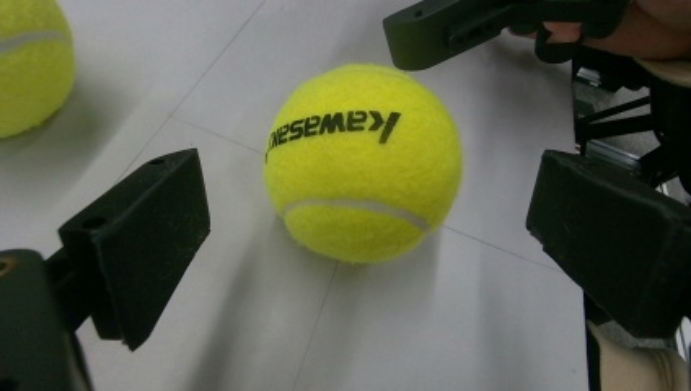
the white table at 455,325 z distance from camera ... 139 mm.
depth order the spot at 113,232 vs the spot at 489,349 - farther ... The spot at 489,349.
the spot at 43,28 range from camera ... 114 mm.
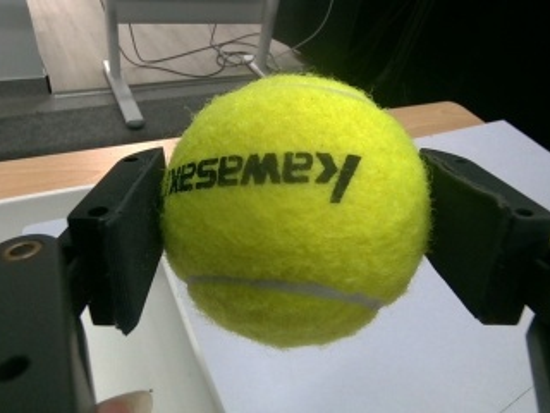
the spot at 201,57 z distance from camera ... 2169 mm.
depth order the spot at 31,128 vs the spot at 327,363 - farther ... The spot at 31,128.
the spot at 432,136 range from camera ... 564 mm.
